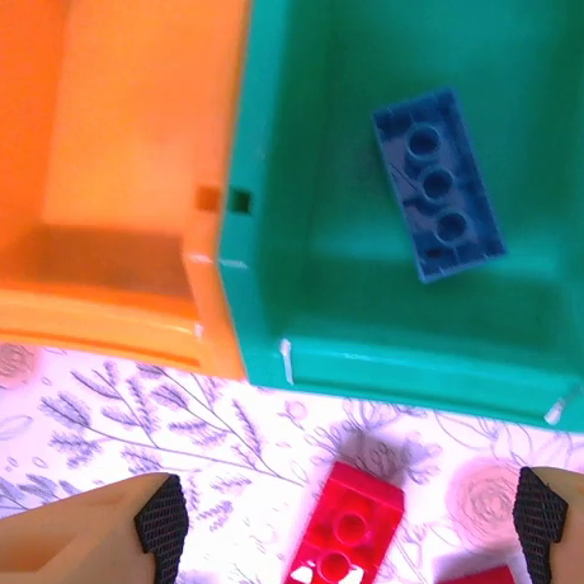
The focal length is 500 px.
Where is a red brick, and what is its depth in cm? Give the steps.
Position in the image: (344, 547)
Edge pixels: (304, 533), (380, 565)
Size in the image = sqrt((380 - 304)^2 + (565 - 533)^2) = 82 px
Real size: about 3.1 cm
Depth = focal length * real size / size in the image = 500 * 3.1 / 82 = 18.9 cm
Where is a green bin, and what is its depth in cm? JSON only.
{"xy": [443, 362], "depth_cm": 15.7}
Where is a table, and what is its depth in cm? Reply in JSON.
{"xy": [89, 420], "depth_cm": 21.9}
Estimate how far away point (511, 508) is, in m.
0.199
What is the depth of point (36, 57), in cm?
19.9
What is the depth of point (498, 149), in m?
0.196
